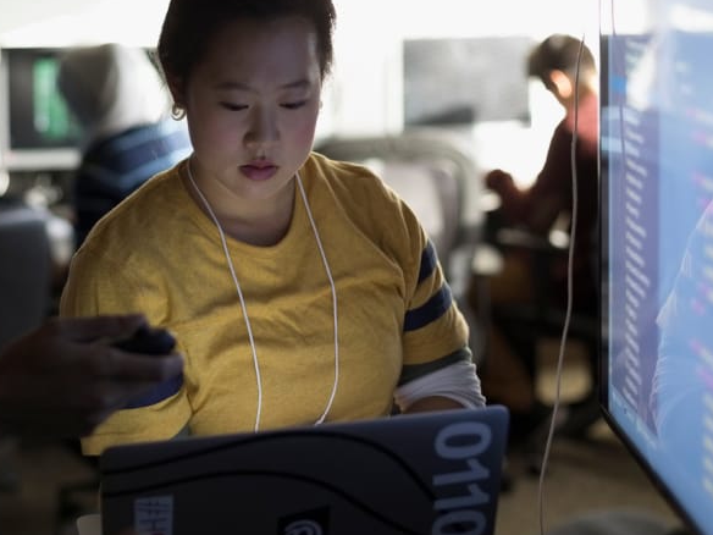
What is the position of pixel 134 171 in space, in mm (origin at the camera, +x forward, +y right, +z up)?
(2944, -484, 210)

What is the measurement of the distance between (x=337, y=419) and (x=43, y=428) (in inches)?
22.9

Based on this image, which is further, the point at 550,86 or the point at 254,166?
the point at 550,86

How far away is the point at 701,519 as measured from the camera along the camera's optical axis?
1355mm

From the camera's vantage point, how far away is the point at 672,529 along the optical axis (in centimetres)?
228

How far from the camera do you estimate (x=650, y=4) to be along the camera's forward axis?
1.43 m

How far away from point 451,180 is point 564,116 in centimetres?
47

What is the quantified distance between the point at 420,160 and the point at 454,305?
235 cm

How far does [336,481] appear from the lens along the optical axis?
4.08 feet

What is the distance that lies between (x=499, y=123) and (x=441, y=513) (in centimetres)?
387

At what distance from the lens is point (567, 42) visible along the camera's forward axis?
161 inches

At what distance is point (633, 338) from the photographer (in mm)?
1554

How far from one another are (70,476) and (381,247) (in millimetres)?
2912

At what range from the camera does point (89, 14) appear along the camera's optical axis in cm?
471

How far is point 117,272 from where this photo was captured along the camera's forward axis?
1489 millimetres

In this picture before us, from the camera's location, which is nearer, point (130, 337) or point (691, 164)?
point (130, 337)

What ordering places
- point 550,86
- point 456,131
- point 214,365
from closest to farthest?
point 214,365 → point 550,86 → point 456,131

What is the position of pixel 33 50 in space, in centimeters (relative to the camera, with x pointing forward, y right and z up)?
(460, -111, 75)

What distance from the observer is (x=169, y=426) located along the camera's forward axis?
147 centimetres

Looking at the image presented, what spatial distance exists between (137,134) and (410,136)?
1.35 meters

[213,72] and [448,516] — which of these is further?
[213,72]

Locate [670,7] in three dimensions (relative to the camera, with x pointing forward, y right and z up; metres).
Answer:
(1.37, 0.31, 0.26)

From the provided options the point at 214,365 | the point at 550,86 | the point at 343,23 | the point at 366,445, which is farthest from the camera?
the point at 550,86
